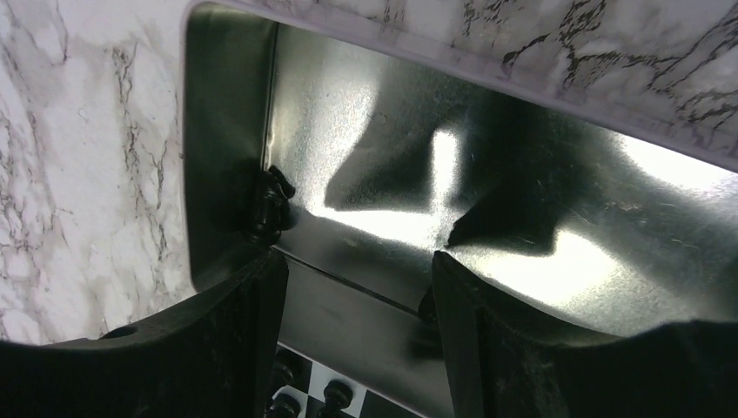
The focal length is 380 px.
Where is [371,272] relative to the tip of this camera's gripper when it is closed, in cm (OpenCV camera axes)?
(0.5, 1.0, 2.9)

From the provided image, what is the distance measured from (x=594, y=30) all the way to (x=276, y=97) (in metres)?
0.114

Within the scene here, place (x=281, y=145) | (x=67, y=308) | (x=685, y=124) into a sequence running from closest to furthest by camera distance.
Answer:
(x=685, y=124) → (x=281, y=145) → (x=67, y=308)

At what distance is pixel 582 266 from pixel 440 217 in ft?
0.180

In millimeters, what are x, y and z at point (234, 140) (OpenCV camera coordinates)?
(-52, -27, 142)

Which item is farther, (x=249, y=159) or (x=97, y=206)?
(x=97, y=206)

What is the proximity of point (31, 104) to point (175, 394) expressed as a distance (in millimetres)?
243

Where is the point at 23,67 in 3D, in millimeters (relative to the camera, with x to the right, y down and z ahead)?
(-192, -79, 206)

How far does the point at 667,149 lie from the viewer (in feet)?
0.373

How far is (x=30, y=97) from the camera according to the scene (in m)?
0.216

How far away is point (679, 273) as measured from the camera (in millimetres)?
126

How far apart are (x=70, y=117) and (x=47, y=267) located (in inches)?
6.33

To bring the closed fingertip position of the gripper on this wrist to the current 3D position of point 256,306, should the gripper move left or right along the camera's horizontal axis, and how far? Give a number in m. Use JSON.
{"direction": "left", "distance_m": 0.028}

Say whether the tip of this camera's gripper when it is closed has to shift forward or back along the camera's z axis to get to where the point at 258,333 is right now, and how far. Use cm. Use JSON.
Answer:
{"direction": "back", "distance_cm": 3.9}

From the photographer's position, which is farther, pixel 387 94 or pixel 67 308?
pixel 67 308

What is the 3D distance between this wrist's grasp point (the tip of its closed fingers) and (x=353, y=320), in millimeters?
35

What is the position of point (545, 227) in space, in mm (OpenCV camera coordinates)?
(63, 6, 137)

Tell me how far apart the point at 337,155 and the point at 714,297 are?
5.63 inches

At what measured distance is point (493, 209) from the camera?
0.142 metres

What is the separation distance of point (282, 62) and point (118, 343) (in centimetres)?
11.7

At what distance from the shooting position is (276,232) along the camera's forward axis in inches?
7.03

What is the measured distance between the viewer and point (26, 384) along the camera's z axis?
41mm

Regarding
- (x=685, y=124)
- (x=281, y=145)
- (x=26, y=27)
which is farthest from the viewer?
(x=26, y=27)

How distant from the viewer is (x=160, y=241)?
0.755 feet

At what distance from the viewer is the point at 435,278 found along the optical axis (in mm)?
137

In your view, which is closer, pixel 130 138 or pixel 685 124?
pixel 685 124

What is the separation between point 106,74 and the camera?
186 mm
